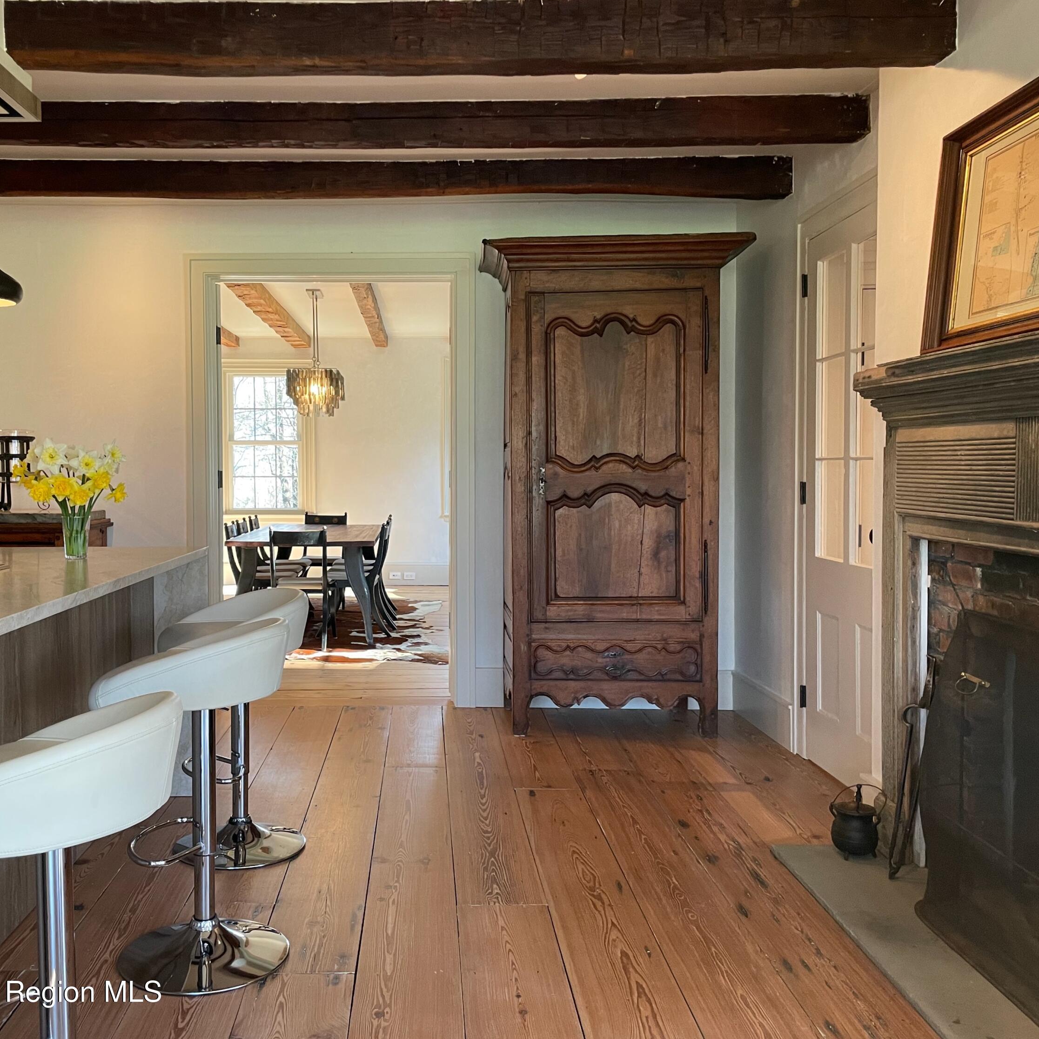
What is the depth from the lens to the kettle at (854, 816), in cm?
318.0
